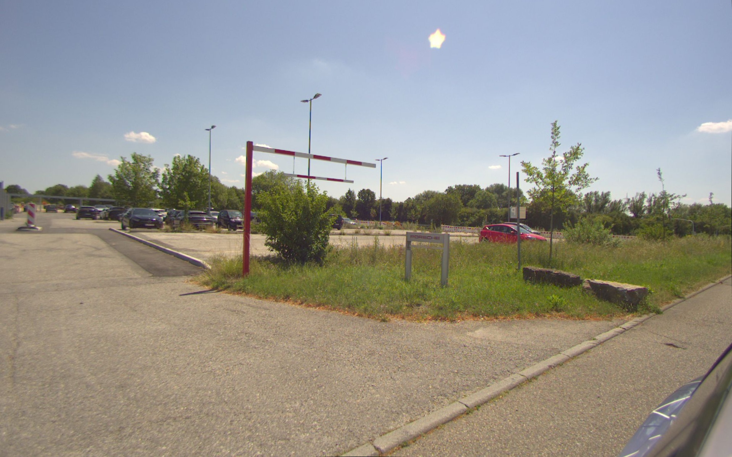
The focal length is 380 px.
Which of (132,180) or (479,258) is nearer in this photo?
(479,258)

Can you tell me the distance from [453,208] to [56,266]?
71.9 m

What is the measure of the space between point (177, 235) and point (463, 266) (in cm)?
1529

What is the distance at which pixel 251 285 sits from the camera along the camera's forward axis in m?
6.98

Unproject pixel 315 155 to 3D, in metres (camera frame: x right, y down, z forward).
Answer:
(-1.07, -1.56, 8.92)

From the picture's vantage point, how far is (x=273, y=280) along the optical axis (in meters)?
7.19

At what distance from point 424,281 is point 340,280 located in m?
1.82

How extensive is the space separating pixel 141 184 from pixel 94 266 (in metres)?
49.4

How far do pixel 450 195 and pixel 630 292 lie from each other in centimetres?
7031

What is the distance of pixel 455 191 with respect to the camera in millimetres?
76894

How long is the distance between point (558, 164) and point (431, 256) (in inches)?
254

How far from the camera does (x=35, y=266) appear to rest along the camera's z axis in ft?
27.7

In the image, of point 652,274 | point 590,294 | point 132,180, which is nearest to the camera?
point 590,294

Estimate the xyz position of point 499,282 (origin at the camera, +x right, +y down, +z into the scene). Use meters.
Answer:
(2.74, 1.11, 7.50)

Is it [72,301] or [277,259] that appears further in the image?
[277,259]

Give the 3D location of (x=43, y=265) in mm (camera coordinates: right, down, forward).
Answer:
(-7200, 906, 8573)

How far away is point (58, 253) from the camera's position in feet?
35.8

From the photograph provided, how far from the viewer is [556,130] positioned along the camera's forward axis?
506 inches

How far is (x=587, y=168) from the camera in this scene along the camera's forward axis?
12.9 metres

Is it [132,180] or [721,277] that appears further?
[132,180]

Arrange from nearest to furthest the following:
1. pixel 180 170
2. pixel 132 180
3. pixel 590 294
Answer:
pixel 590 294, pixel 132 180, pixel 180 170

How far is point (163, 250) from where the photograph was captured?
12790mm

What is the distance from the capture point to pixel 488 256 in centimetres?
1199
